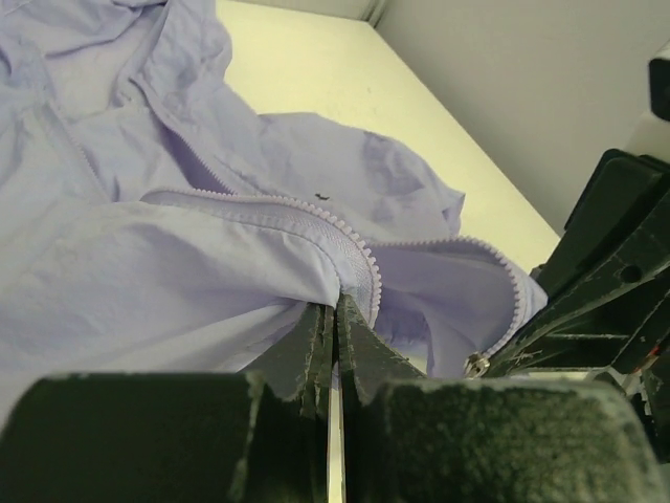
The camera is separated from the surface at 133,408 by 0.033 metres.
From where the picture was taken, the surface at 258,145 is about 0.411 metres away.
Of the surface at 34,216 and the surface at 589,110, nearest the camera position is the surface at 34,216.
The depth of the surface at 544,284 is 0.196 metres.
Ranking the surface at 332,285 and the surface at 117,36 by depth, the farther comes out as the surface at 117,36.
